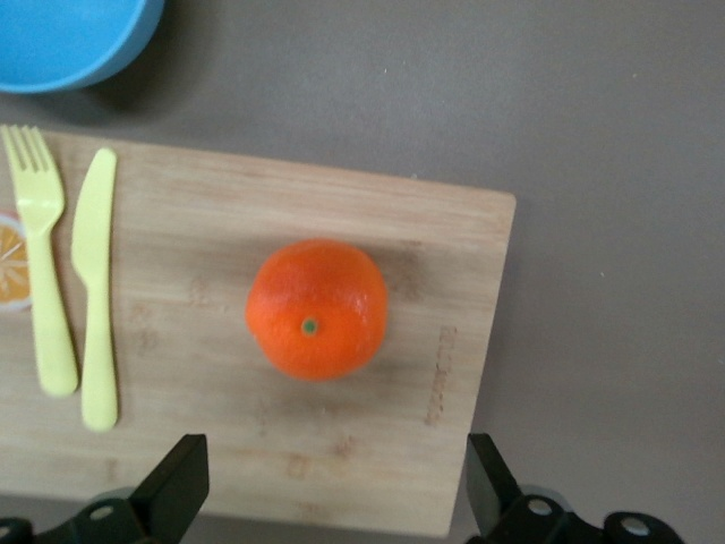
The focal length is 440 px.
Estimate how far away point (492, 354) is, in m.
0.288
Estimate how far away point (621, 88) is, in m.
0.256
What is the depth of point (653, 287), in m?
0.281
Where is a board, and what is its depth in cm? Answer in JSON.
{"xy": [255, 442], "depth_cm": 28.6}
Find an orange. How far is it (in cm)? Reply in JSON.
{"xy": [318, 308], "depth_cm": 20.6}
